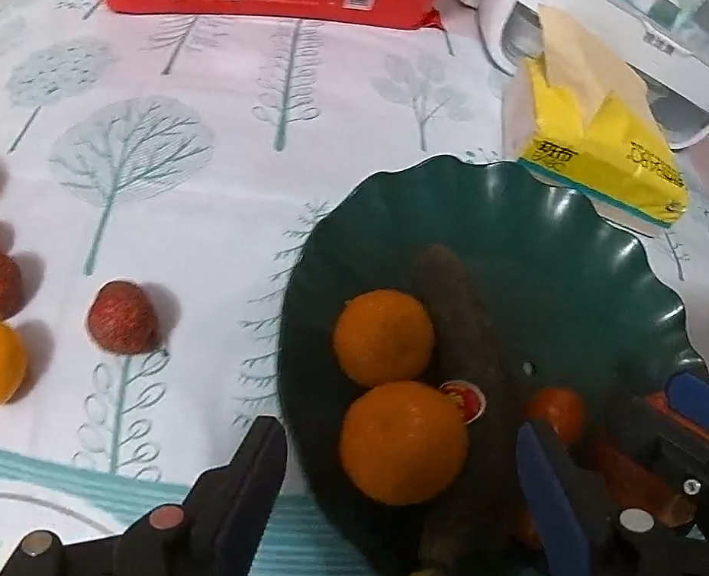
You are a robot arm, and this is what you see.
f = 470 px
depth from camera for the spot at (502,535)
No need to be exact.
6 inches.
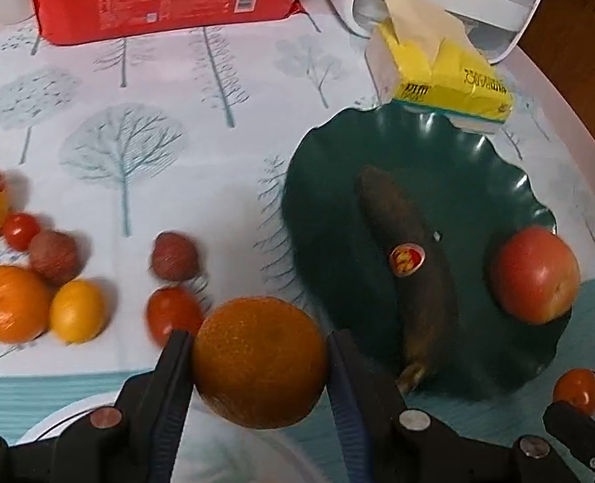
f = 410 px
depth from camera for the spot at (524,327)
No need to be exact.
10 inches.
